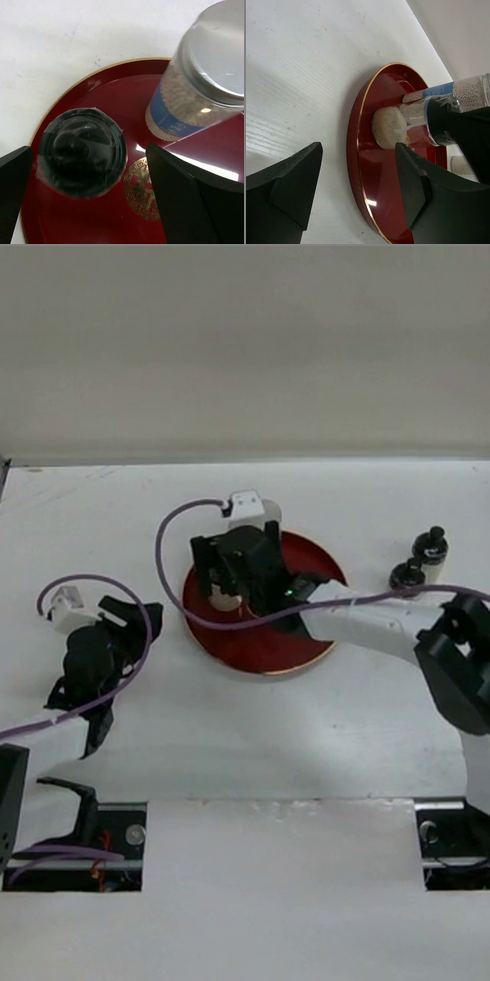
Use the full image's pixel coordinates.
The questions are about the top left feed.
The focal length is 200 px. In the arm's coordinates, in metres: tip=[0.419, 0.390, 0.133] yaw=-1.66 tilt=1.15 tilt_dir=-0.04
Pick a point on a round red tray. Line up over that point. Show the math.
Round red tray: at (84, 223)
Spot straight below the gripper: (88, 149)
Error right in the picture ≈ -0.021 m
Error up in the picture ≈ -0.070 m
Picture right, in the arm's axes = (cos(yaw), sin(yaw)) = (cos(-1.66), sin(-1.66)) = (-0.089, -0.996)
Picture up, in the arm's axes = (-sin(yaw), cos(yaw)) = (0.996, -0.089)
Move = error right × picture right + error up × picture up = -0.021 × (-0.089, -0.996) + (-0.070) × (0.996, -0.089) = (-0.068, 0.027) m
Target = tip + move = (0.419, 0.390) + (-0.068, 0.027) = (0.351, 0.417) m
Distance to move = √((-0.068)² + 0.027²) = 0.073 m
Lined up before the move (within 0.02 m)? 0.073 ≥ 0.02, so no
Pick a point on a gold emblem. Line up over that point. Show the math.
Gold emblem: at (143, 187)
Spot straight below the gripper: (88, 149)
Error right in the picture ≈ 0.049 m
Error up in the picture ≈ -0.031 m
Picture right, in the arm's axes = (cos(yaw), sin(yaw)) = (cos(-1.66), sin(-1.66)) = (-0.089, -0.996)
Picture up, in the arm's axes = (-sin(yaw), cos(yaw)) = (0.996, -0.089)
Move = error right × picture right + error up × picture up = 0.049 × (-0.089, -0.996) + (-0.031) × (0.996, -0.089) = (-0.035, -0.046) m
Target = tip + move = (0.419, 0.390) + (-0.035, -0.046) = (0.384, 0.344) m
Distance to move = √((-0.035)² + (-0.046)²) = 0.058 m
Lined up before the move (within 0.02 m)? 0.058 ≥ 0.02, so no
